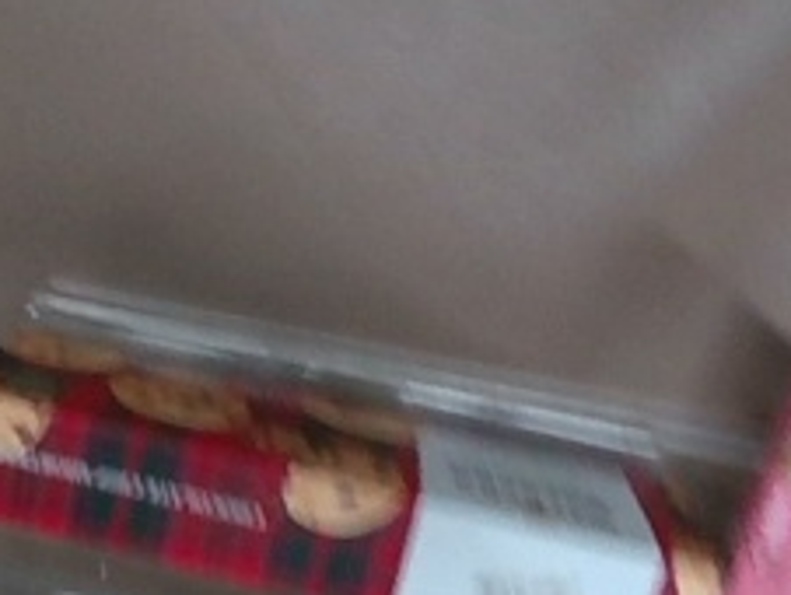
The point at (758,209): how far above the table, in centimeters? It's 0.0 cm up.
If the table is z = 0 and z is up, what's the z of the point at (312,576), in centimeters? It's 11.1 cm up.
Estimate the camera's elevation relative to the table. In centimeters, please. The camera is at 50.0 cm.
